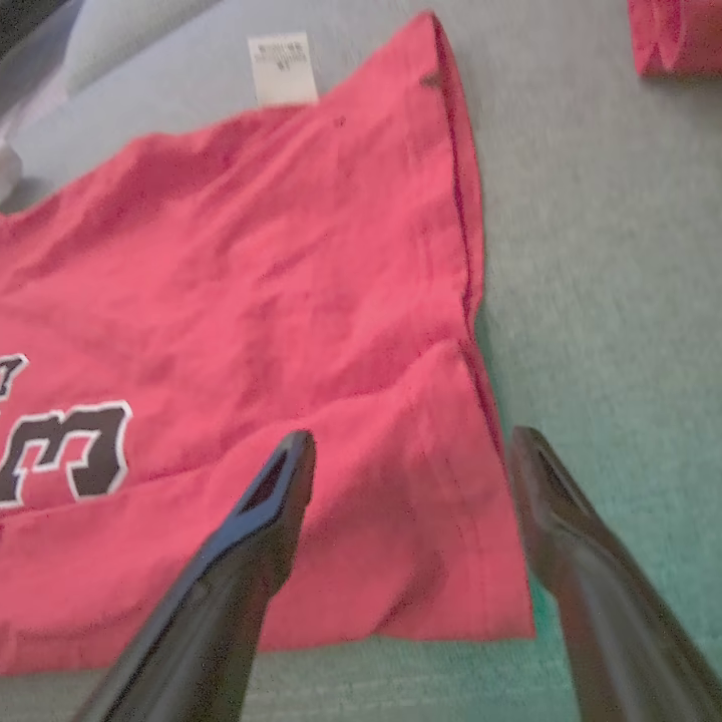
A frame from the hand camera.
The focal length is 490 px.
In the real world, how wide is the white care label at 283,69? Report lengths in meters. 0.027 meters
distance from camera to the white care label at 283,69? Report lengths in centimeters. Somewhere near 22.3 centimeters.
